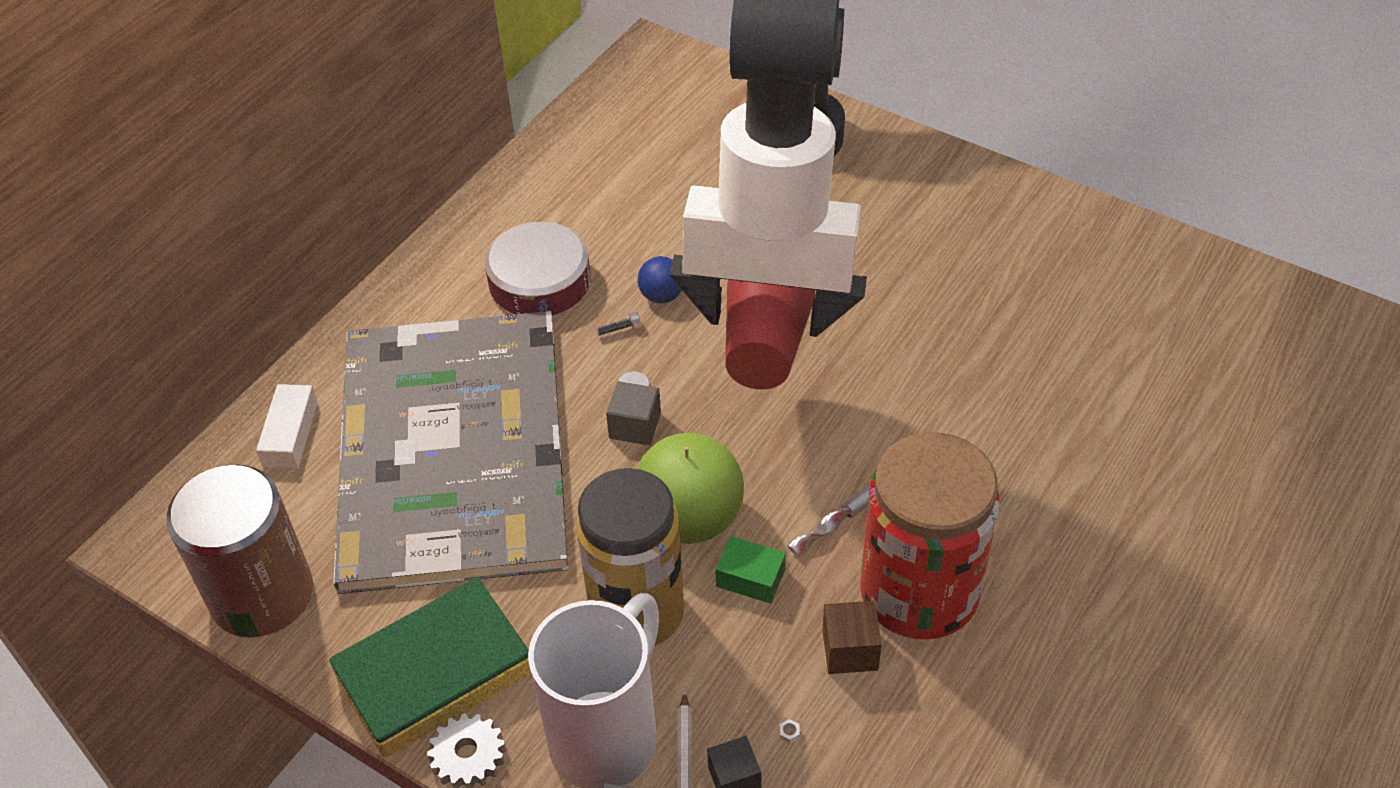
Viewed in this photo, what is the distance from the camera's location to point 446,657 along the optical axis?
3.389 ft

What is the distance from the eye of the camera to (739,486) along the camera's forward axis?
1.089 m

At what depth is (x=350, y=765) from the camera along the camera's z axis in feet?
6.335

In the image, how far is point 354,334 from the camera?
48.77 inches

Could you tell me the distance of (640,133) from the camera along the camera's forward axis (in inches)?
55.47

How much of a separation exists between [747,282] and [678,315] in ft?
0.494

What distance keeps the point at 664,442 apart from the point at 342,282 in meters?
0.649

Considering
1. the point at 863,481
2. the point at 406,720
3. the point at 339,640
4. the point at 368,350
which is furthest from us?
the point at 368,350

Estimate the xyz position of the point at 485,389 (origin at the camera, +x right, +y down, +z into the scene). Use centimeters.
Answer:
(-16.7, -0.4, 119.8)

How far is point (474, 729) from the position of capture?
3.337 feet

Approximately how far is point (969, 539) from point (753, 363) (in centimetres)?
21.3

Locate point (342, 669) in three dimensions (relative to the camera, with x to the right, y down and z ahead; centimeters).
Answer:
(-23.8, 18.4, 102.9)

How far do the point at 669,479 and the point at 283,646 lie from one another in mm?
293

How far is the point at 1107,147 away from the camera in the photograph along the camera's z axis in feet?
8.619

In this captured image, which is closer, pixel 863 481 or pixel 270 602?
pixel 270 602

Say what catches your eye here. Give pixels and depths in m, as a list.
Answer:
- bolt (621, 324): 1.245 m
- can (538, 269): 1.252 m

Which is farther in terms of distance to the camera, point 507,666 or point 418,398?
point 418,398

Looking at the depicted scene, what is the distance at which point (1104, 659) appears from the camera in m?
1.050
